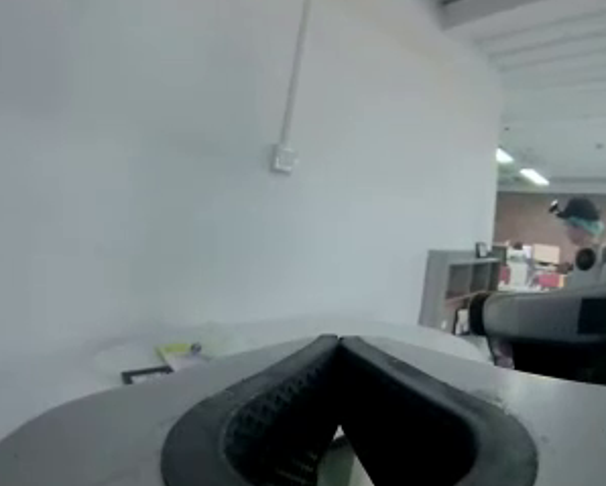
* **camera-nearest of the point at column 407, row 106 and the point at column 251, row 135:** The point at column 251, row 135
* **the point at column 297, row 41 depth value:** 970 mm
* **farther item, the point at column 188, row 362 vs the point at column 411, row 332:** The point at column 411, row 332
* **3D distance between the point at column 169, row 367 and the point at column 460, row 149:** 1906 mm
* **camera proximity the point at column 460, row 149 vs the point at column 169, row 367:** The point at column 169, row 367
* **the point at column 411, row 332 distance from the point at column 188, row 362:** 822 mm
* **the point at column 407, row 106 to the point at column 297, row 41 dist:** 692 mm
